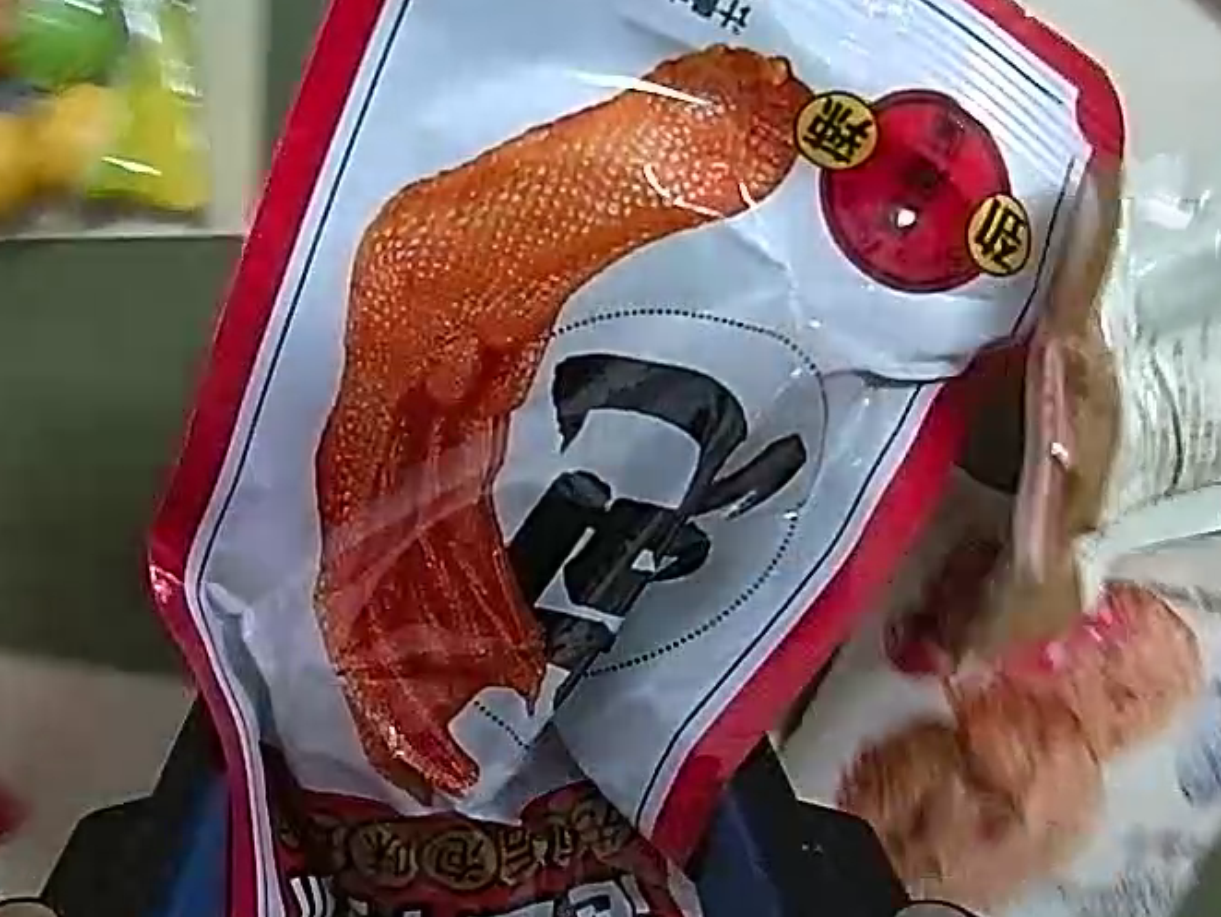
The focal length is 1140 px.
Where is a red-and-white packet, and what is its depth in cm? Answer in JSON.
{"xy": [657, 202], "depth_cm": 9.7}
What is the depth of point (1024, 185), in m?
0.094
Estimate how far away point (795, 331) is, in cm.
9.8
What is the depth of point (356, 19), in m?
0.097
